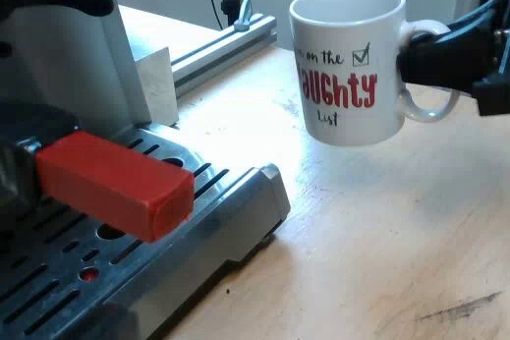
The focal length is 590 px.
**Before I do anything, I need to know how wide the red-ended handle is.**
2.3 cm

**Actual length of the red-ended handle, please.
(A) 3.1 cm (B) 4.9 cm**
B

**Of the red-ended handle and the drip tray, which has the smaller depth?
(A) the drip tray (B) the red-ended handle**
B

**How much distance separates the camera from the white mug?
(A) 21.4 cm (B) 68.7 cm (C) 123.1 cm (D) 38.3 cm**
D

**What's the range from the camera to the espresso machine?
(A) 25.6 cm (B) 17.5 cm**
B

